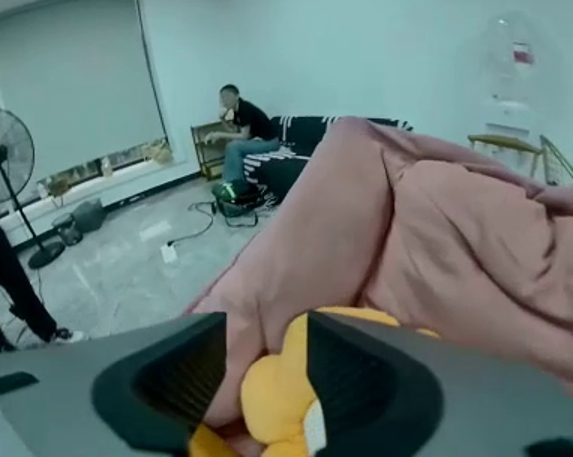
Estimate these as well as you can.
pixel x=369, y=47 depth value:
4.4 ft
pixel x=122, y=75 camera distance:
5.8 ft
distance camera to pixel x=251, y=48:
6.7 ft
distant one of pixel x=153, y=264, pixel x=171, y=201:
pixel x=171, y=201
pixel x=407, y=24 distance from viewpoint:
3.5 ft
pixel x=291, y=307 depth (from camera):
1.0 ft
